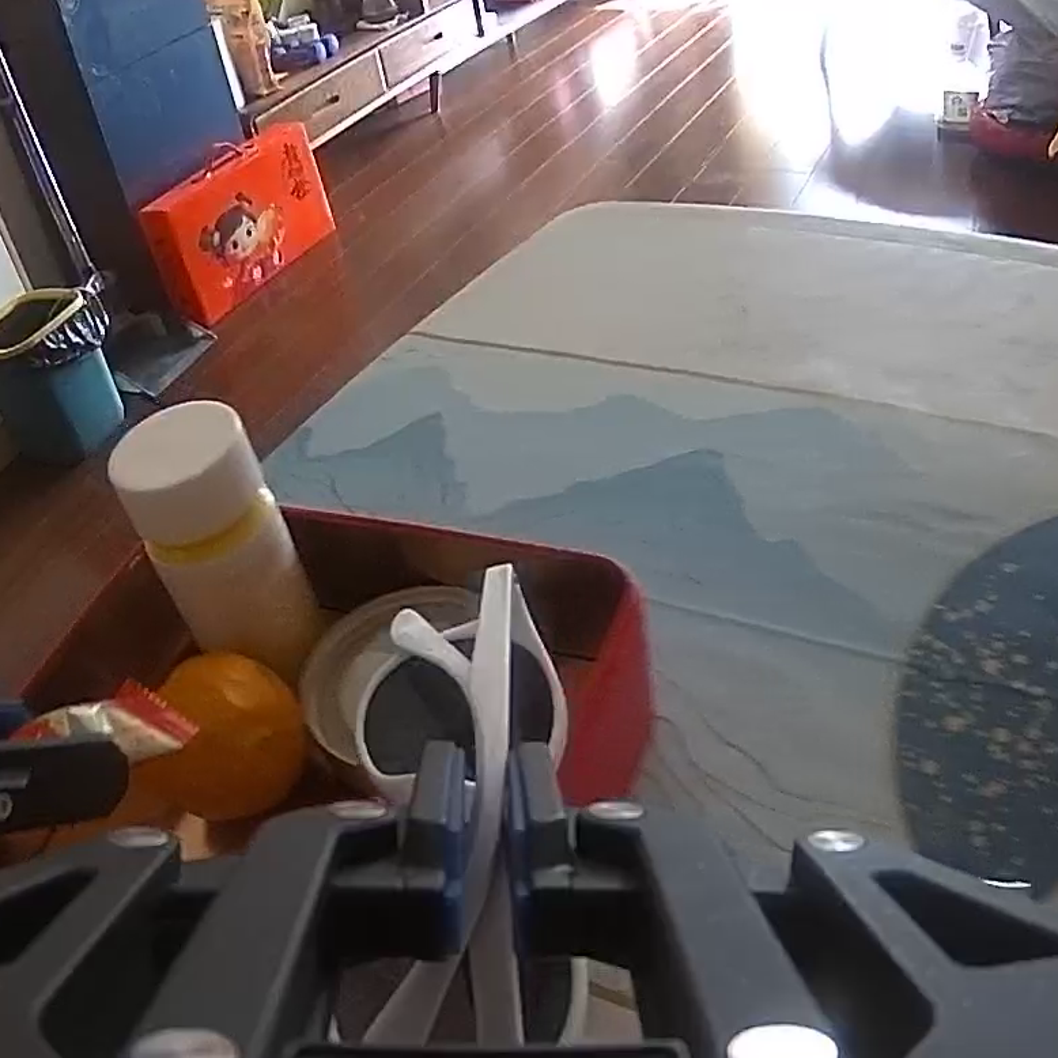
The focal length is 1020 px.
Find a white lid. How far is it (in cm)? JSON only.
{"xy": [186, 480], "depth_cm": 28.7}
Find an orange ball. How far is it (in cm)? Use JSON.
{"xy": [248, 751], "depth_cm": 29.2}
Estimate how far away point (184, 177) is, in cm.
219.1
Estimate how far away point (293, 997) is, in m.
0.07
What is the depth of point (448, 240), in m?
2.38
